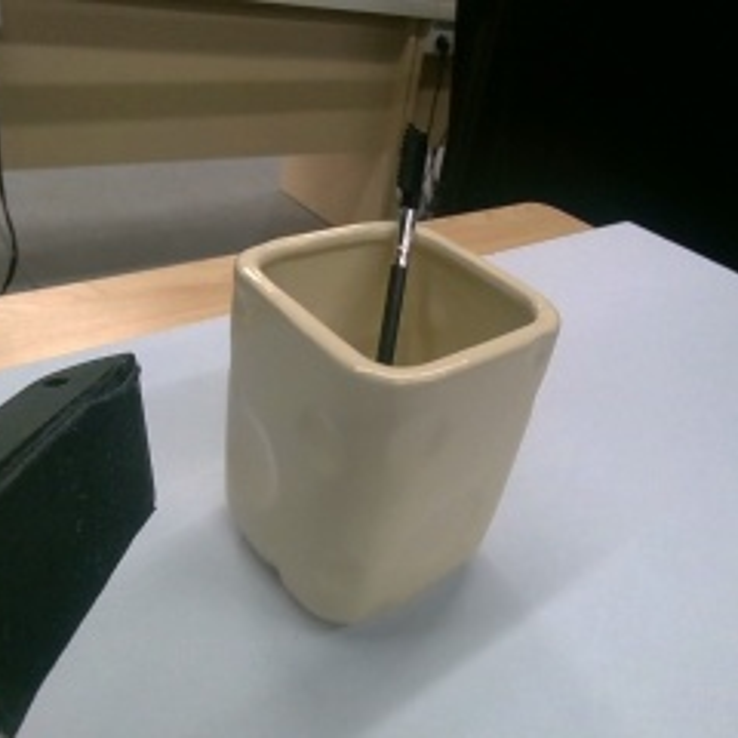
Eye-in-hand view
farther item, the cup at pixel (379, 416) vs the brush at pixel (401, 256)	brush
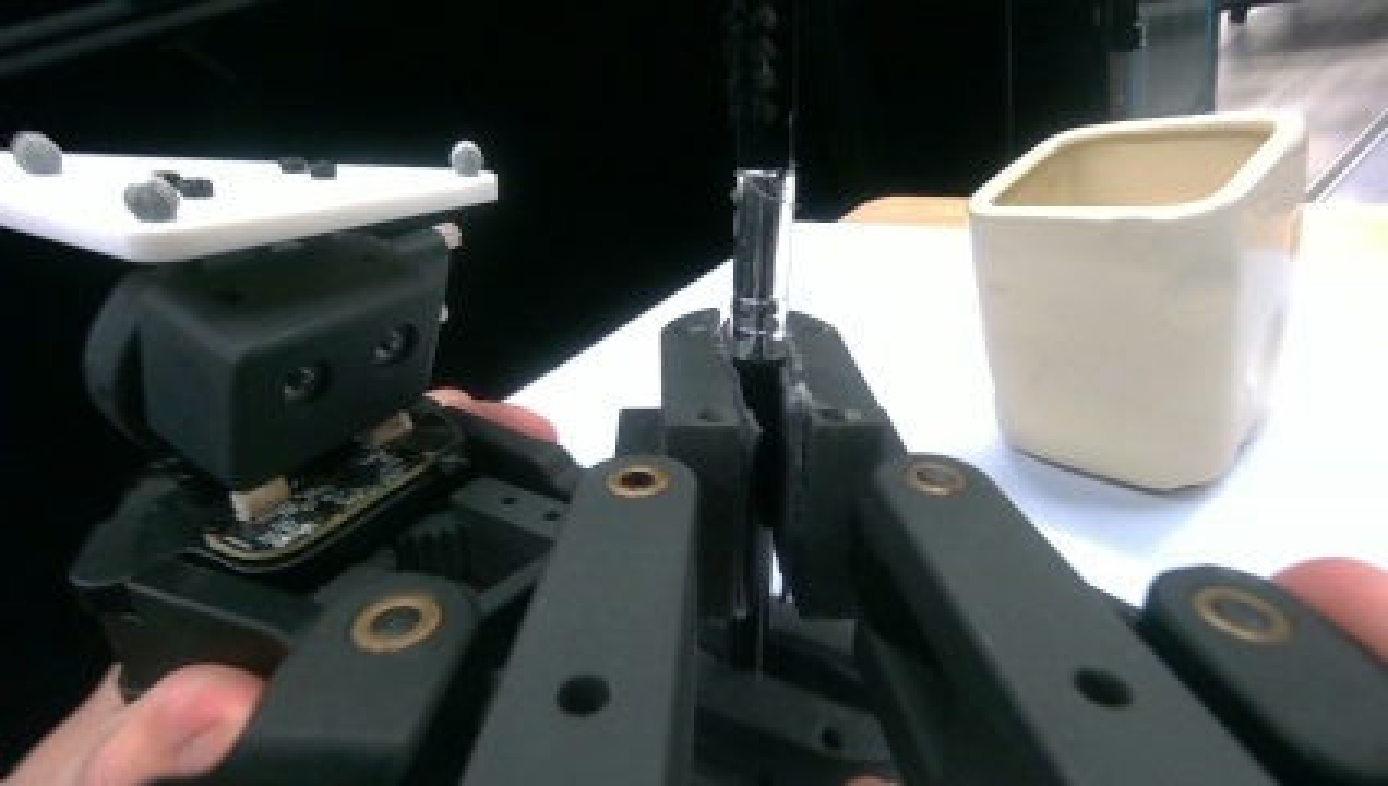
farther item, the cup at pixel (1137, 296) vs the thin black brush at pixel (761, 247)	cup
